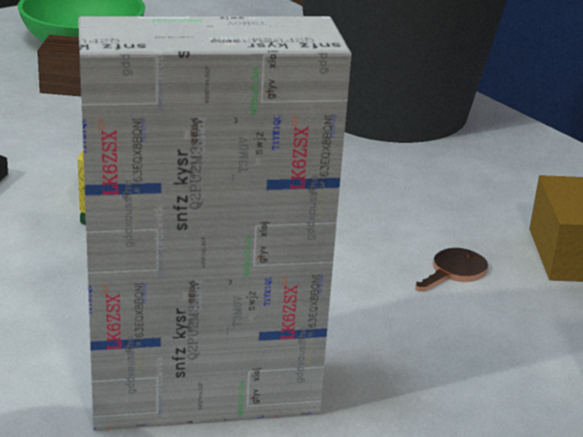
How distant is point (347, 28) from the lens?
0.674m

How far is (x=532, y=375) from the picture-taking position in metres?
0.511

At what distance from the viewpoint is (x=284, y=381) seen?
46.8 cm

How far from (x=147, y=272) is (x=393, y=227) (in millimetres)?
218

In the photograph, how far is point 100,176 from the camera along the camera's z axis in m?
0.408

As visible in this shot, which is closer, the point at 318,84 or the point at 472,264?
the point at 318,84

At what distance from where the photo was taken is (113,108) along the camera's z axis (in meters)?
0.396

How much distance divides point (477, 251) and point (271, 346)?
0.182 metres

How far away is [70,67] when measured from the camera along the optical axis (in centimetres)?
73.4

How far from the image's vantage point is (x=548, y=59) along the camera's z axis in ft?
3.434

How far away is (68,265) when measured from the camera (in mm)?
569

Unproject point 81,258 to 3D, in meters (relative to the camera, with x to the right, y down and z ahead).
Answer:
(-0.104, 0.020, 0.575)

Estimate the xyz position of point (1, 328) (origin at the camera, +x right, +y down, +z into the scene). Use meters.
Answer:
(-0.130, 0.049, 0.521)

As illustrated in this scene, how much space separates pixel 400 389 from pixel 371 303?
66 millimetres

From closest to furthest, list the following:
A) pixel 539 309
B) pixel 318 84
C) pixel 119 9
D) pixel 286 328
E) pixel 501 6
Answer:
pixel 318 84, pixel 286 328, pixel 539 309, pixel 501 6, pixel 119 9

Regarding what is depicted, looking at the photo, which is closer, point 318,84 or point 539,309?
point 318,84

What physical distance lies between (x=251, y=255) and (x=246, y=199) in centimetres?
2.4
